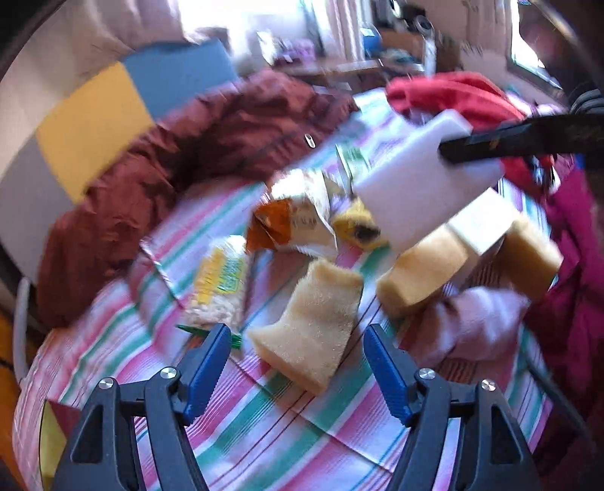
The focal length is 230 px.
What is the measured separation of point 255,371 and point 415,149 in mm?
193

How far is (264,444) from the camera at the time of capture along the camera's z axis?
0.428 ft

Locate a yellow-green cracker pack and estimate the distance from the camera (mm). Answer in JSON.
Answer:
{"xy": [223, 280], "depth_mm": 194}

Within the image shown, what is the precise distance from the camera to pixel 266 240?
192 millimetres

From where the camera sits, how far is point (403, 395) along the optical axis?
0.063m

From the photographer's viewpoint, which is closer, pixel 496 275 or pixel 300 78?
pixel 496 275

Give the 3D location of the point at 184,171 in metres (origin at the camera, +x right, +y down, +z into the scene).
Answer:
(-0.166, -0.136, 0.295)

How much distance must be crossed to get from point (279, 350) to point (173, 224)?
0.239 m

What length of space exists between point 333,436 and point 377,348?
9.2 cm

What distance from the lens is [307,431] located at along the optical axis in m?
0.133

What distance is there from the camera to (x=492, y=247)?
146 millimetres

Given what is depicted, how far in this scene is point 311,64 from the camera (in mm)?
800

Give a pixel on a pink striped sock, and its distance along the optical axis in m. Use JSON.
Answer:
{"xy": [472, 321], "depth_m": 0.120}

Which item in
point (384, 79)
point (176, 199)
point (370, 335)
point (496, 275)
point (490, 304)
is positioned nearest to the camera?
point (370, 335)

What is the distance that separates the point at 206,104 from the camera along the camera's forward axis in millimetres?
270

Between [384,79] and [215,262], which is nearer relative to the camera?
[215,262]

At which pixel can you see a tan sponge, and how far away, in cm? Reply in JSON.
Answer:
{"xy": [313, 329], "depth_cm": 13.2}

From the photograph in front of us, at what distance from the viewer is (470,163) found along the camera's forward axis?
0.326ft

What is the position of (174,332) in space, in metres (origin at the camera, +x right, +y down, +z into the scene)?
(-0.115, 0.065, 0.192)

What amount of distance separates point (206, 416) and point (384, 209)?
205 millimetres
